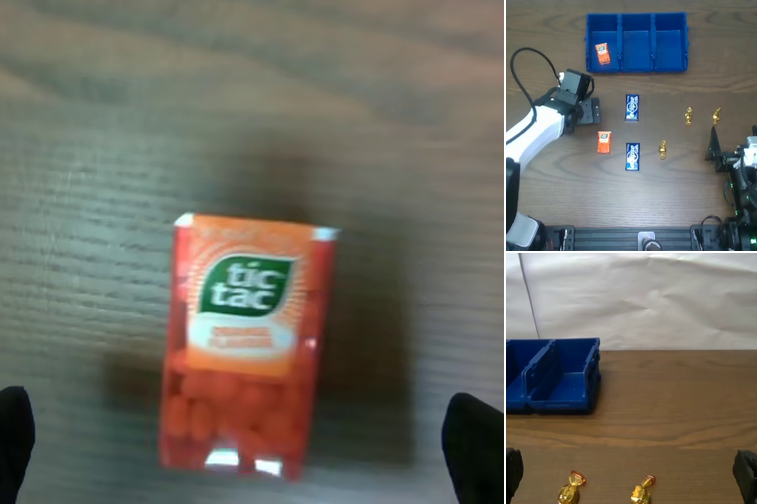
[INFO] alignment offset from the gripper's centerline to the orange box @ (247, 357): Right 0.3 cm, up 0.8 cm
